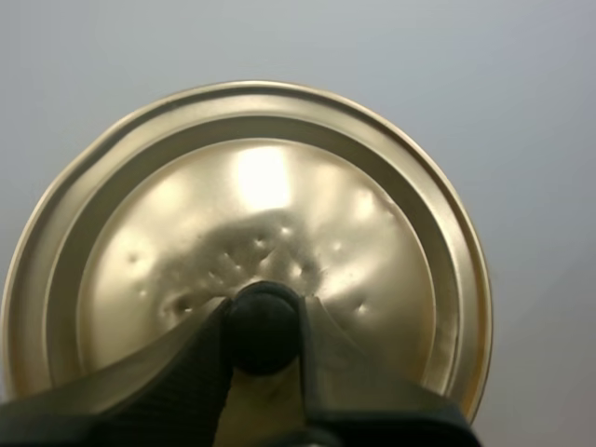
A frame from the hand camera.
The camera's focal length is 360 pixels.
the spot at (x=581, y=31) vs the spot at (x=20, y=74) nearer = The spot at (x=20, y=74).
distance from camera to the spot at (x=497, y=360) = 16 inches.
farther of the spot at (x=501, y=268) and the spot at (x=348, y=51) = The spot at (x=501, y=268).
the spot at (x=551, y=202) camera depth = 15 inches.
the spot at (x=553, y=388) distance to camera = 17 inches.
